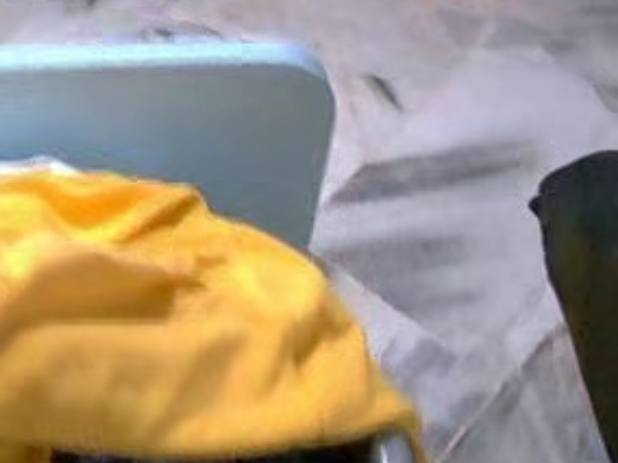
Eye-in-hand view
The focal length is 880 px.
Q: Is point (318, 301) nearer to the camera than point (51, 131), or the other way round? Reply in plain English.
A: Point (318, 301).
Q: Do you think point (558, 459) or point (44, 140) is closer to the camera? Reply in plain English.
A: Point (44, 140) sits closer.
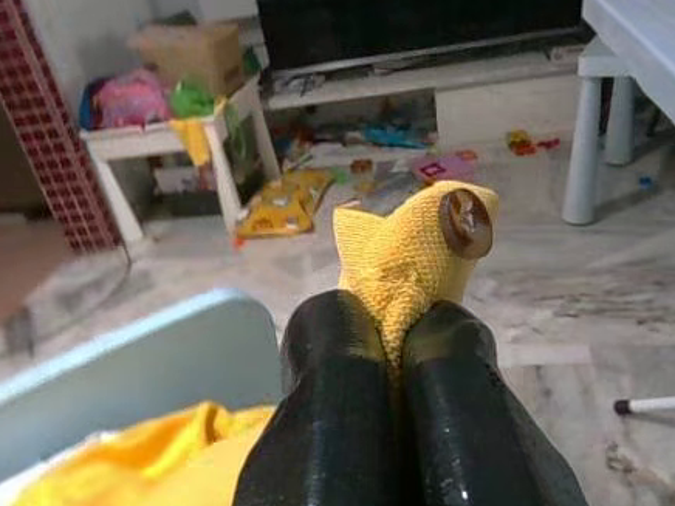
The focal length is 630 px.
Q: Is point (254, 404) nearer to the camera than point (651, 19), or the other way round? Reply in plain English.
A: Point (254, 404).
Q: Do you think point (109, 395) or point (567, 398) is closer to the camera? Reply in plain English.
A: Point (109, 395) sits closer.
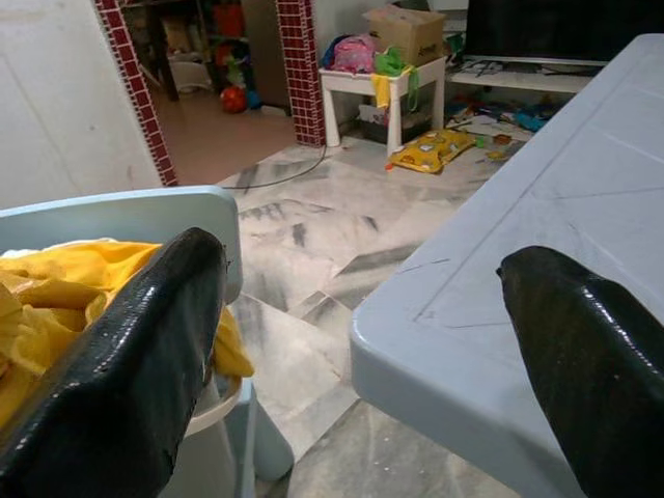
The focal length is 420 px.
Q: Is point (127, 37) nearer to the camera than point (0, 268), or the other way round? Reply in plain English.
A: Point (0, 268).
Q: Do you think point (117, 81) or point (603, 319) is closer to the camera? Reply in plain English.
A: Point (603, 319) sits closer.
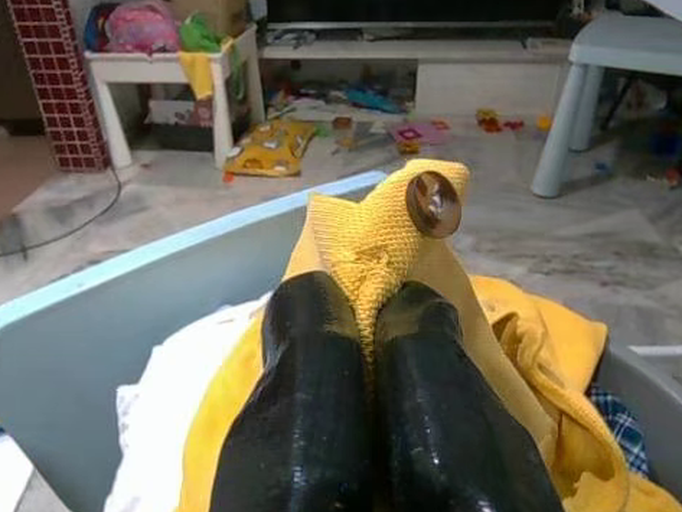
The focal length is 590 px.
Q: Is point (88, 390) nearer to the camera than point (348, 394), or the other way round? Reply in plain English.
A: Point (348, 394).
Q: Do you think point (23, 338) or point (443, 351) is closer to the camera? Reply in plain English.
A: Point (443, 351) sits closer.
